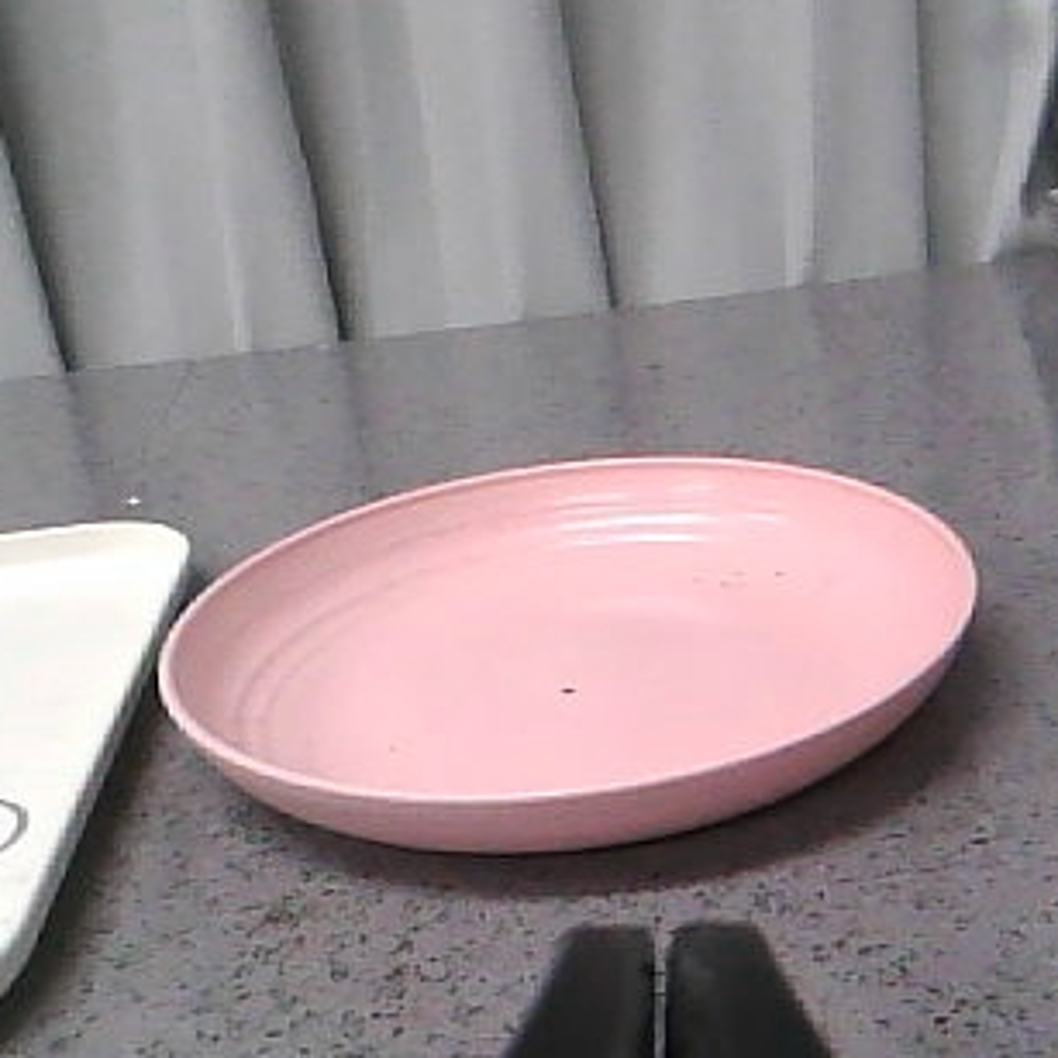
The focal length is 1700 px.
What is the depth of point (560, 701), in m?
0.418
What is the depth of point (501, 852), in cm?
35.0
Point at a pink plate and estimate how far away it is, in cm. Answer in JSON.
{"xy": [584, 653], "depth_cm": 44.2}
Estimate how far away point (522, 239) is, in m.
0.804
